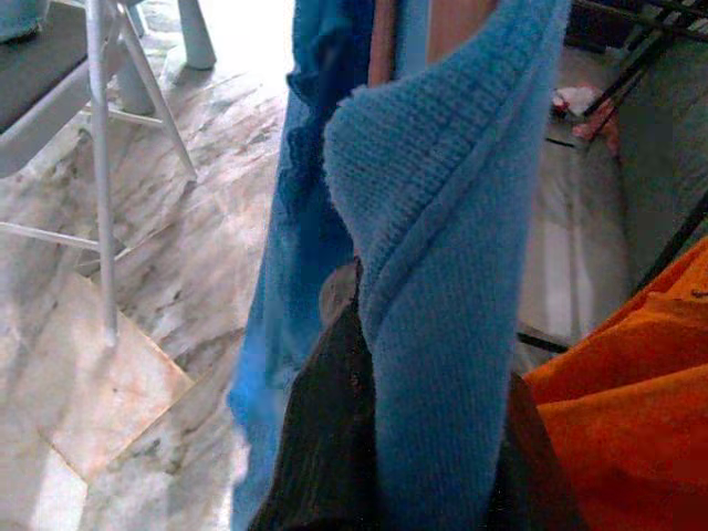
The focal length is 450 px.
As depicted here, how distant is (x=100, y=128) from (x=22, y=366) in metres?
0.459

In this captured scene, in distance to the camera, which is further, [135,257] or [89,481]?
[135,257]

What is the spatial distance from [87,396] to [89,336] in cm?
11.5

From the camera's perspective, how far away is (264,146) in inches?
46.45

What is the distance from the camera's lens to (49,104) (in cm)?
58.1

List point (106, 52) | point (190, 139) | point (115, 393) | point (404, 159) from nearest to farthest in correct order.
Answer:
point (404, 159) → point (106, 52) → point (115, 393) → point (190, 139)

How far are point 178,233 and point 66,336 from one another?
0.294 metres

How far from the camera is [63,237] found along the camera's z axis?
77.6cm

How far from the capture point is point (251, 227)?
102.9cm

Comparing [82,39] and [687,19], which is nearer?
[82,39]

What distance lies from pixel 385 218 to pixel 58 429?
35.59 inches

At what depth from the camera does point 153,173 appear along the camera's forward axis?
42.57 inches

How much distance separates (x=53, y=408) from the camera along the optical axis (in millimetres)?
771

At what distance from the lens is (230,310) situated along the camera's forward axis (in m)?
0.907

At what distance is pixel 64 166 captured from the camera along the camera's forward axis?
1058mm

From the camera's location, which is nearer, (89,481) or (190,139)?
(89,481)

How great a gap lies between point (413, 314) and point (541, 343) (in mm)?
958

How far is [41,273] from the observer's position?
90.3cm

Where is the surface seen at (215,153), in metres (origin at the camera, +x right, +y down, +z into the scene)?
(-0.350, -0.273, 1.146)

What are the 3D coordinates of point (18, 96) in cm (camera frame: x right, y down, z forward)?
(-42.1, -20.7, 57.0)

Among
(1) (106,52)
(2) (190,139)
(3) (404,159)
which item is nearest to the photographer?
(3) (404,159)

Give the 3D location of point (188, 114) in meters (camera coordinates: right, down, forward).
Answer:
(-0.442, -0.394, 1.214)
